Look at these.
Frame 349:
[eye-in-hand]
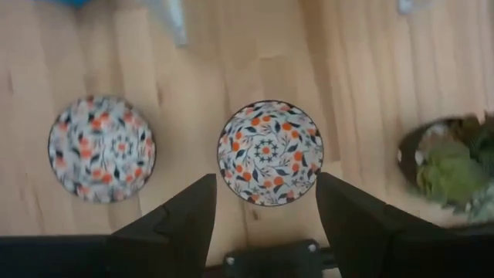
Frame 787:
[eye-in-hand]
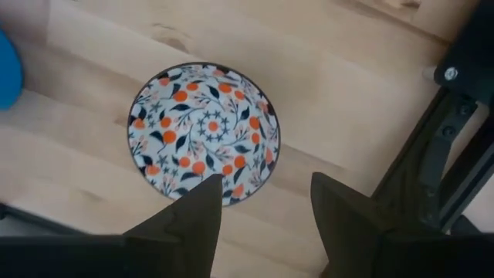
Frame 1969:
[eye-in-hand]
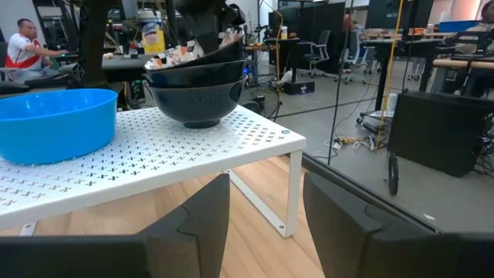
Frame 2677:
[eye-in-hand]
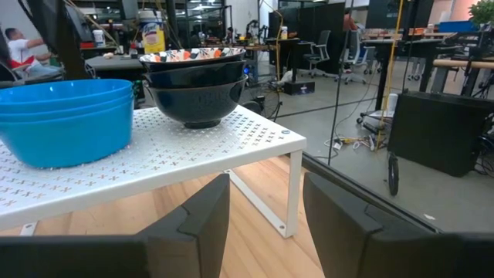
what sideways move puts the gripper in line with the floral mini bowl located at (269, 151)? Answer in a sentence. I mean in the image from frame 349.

The lateral move that lines the hand up with the floral mini bowl located at (269, 151) is 21 millimetres to the right.

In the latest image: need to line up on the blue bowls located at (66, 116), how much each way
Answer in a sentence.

To face the blue bowls located at (66, 116) head-on, the hand should translate 158 millimetres to the left and 2 millimetres up.

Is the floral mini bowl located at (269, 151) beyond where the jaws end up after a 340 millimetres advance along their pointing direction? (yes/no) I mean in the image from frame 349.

No

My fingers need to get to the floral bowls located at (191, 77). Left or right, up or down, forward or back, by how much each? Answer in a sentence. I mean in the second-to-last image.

To bring the fingertips to the floral bowls located at (191, 77), the gripper must move 63 millimetres to the left, 27 millimetres up and 156 millimetres forward.

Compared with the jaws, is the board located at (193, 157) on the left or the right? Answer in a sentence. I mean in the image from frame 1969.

To bring the tool in line with the board located at (193, 157), nudge it left.

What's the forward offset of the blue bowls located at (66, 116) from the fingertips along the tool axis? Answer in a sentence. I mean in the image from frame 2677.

Projected onto the approach axis, the distance from the fingertips to the blue bowls located at (66, 116) comes to 103 millimetres.

